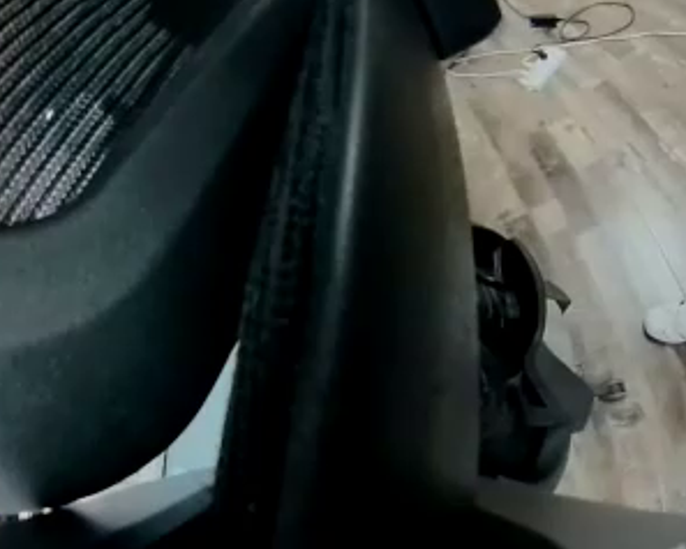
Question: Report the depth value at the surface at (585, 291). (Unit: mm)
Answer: 892 millimeters, roughly.

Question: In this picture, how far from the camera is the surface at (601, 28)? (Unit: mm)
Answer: Approximately 1130 millimeters.

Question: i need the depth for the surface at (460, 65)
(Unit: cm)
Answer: I'd say 158 centimeters.

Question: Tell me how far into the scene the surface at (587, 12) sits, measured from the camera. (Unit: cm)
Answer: It's roughly 120 centimeters from the lens.

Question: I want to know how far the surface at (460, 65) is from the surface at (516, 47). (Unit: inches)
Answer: They're about 11 inches apart.

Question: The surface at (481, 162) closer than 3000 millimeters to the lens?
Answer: Yes

